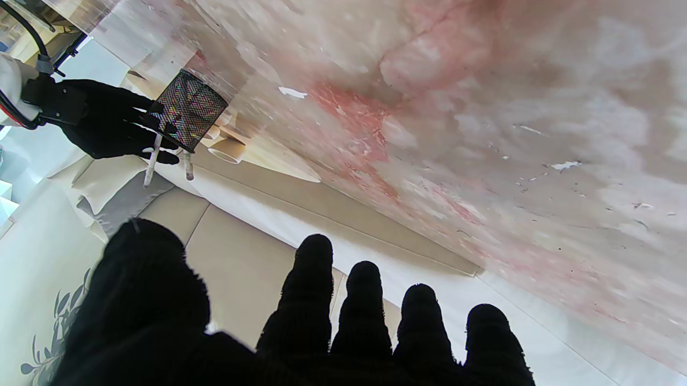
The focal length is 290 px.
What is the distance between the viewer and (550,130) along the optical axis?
0.13m

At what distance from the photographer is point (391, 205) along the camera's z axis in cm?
46.1

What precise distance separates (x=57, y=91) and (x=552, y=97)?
46.9cm

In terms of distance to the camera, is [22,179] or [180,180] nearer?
[180,180]

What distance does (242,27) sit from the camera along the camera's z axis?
204 mm

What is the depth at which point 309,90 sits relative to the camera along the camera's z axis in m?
0.23

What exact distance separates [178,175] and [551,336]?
2.814ft

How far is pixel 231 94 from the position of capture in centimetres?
39.7

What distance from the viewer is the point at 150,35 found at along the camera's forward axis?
1.173 feet

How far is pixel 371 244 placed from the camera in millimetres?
561

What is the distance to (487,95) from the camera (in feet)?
0.43

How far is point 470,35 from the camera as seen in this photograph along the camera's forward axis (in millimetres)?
108

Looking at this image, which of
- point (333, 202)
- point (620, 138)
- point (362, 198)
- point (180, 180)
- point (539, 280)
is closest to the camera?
point (620, 138)

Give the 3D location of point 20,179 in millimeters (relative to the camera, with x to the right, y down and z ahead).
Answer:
(-1713, -96, 1505)

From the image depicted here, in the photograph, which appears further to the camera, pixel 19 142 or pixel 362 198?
pixel 19 142

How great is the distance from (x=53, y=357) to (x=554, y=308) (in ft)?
2.95

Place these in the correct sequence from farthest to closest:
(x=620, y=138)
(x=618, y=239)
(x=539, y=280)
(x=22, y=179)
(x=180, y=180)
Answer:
(x=22, y=179) → (x=180, y=180) → (x=539, y=280) → (x=618, y=239) → (x=620, y=138)

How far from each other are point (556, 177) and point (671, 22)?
95 millimetres

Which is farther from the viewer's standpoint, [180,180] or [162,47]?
[180,180]

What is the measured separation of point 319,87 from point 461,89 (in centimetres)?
11.7

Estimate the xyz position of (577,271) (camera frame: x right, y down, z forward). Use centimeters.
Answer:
(20.7, 6.7, 26.2)

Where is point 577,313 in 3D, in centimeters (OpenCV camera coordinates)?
(31.4, 15.9, 39.7)

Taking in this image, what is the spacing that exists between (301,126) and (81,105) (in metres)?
0.26
